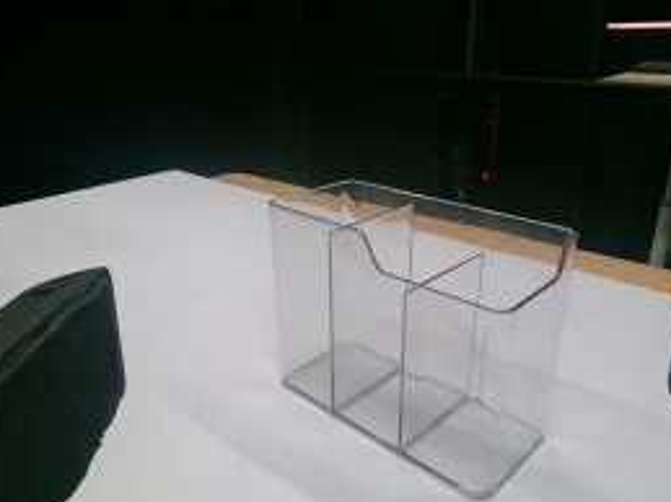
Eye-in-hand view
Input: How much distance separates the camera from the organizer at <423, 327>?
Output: about 0.22 m
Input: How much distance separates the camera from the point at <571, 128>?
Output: about 1.70 m
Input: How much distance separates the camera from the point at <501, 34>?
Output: about 1.85 m
